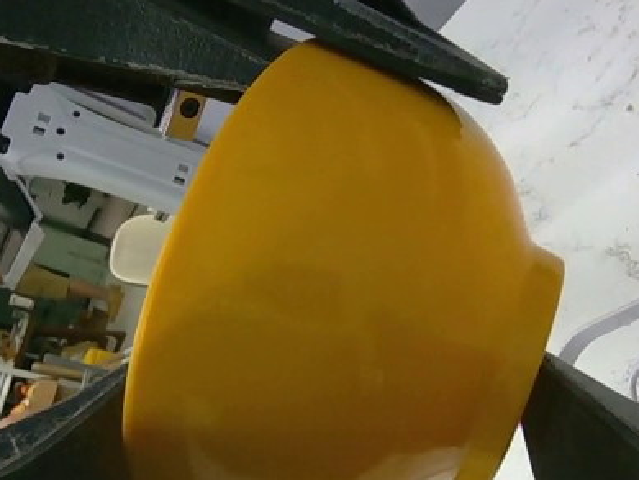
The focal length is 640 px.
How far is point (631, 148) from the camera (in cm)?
41.0
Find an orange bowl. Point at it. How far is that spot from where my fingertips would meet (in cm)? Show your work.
Where the fingertips would meet: at (344, 363), depth ≈ 14.9 cm
Orange bowl: at (353, 295), depth ≈ 9.7 cm
Forward = object depth - fingertip depth = 9.7 - 14.9 = -5.2 cm
Right of the fingertips ≈ 0.2 cm
Down from the fingertips ≈ -1.7 cm
Straight-line distance = √(forward² + right² + down²) = √((-5.2)² + 0.2² + (-1.7)²) = 5.5 cm
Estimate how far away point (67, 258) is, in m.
5.033
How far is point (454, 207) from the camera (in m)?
0.106
